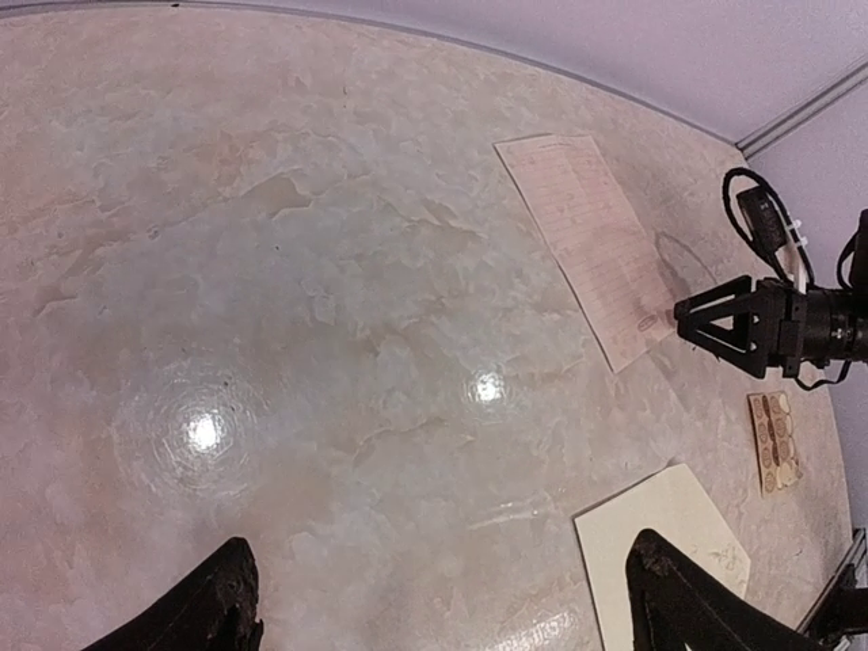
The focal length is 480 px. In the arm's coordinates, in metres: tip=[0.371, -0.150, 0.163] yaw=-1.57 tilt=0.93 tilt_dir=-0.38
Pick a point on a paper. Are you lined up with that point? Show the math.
Paper: at (594, 236)
Spot straight below the gripper: (305, 531)
Offset right in the picture: about 0.228 m
Offset up in the picture: about 0.231 m
Picture right, in the arm's axes = (cos(yaw), sin(yaw)) = (cos(-1.57), sin(-1.57)) = (0.001, -1.000)
Picture up, in the arm's axes = (-sin(yaw), cos(yaw)) = (1.000, 0.001)
Move = offset right * picture right + offset up * picture up = 0.228 * (0.001, -1.000) + 0.231 * (1.000, 0.001) = (0.231, -0.228) m
Goal = tip + move = (0.371, -0.150) + (0.231, -0.228) = (0.602, -0.378) m
Length of the move = sqrt(0.231^2 + (-0.228)^2) = 0.325 m
Lined up (within 0.02 m)? 0.325 >= 0.02, so no
